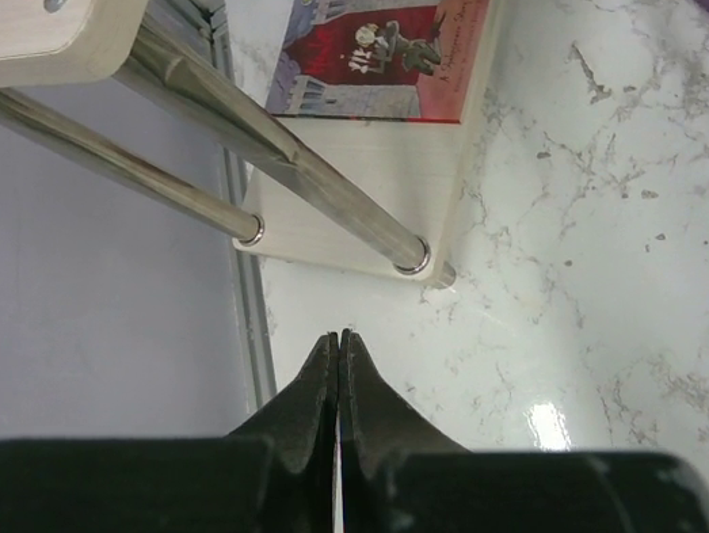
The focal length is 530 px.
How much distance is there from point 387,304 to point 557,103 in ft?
0.72

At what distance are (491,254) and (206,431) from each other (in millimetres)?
309

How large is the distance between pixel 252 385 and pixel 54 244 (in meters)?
0.23

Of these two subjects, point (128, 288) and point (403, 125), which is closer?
point (403, 125)

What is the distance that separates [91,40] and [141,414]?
1.190 ft

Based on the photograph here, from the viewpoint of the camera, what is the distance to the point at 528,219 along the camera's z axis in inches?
16.94

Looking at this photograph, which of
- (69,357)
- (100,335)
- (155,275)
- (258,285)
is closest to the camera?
(69,357)

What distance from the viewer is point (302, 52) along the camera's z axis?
0.49 metres

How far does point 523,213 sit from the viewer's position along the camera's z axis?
433 millimetres

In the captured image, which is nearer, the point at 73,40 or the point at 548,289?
the point at 73,40

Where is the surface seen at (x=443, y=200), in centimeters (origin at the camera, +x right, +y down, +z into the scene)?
(6.6, -4.9, 39.7)

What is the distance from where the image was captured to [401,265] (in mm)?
385

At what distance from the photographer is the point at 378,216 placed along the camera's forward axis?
325mm

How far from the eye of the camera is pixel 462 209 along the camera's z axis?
459mm

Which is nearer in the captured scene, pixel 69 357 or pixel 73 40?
pixel 73 40

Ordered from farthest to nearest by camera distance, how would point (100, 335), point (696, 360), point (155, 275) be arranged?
point (155, 275), point (100, 335), point (696, 360)

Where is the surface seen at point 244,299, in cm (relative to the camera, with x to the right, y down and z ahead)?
(-12.0, 3.6, 58.0)

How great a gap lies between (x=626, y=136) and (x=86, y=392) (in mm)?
461

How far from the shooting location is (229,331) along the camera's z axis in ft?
1.90

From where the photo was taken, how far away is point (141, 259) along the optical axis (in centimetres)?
50.3

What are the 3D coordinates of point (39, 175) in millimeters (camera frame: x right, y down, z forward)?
(-260, -75, 433)

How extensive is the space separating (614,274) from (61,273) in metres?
0.43

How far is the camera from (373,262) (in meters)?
0.41
